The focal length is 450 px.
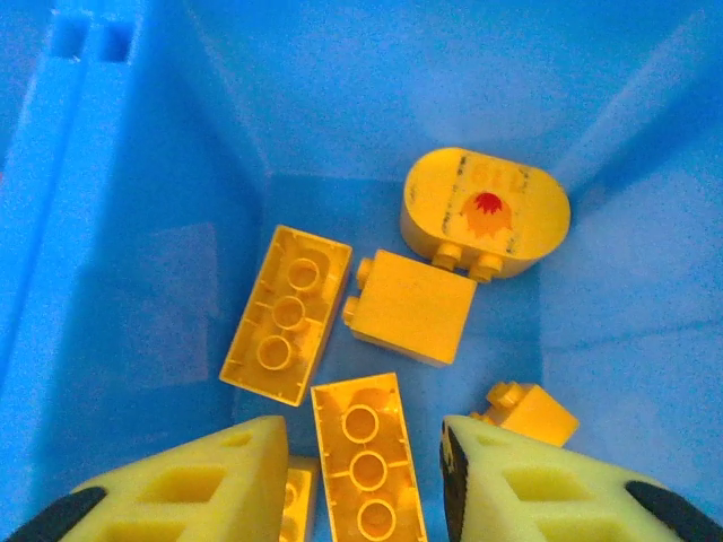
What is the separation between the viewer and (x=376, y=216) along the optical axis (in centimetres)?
20.0

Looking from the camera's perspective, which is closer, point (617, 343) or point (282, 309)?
point (617, 343)

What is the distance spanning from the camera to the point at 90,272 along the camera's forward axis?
0.086 m

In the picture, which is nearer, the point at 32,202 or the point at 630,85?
the point at 32,202

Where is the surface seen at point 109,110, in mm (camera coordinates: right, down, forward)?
(-52, -34, 93)

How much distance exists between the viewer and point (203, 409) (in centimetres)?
14.5

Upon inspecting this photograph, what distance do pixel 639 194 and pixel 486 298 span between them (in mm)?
76

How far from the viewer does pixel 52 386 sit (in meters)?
0.079

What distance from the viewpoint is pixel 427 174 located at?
17.4 centimetres

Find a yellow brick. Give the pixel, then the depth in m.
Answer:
(367, 480), 0.152 m

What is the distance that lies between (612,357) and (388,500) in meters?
0.088

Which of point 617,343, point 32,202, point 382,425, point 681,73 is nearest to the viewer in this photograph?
point 32,202

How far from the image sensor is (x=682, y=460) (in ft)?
0.343

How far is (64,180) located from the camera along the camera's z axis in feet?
0.293

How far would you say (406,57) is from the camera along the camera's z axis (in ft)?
0.420

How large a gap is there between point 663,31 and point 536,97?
36 millimetres

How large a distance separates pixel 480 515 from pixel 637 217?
10.4 centimetres

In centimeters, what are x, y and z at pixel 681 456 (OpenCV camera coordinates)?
(7.8, 4.4, 10.5)
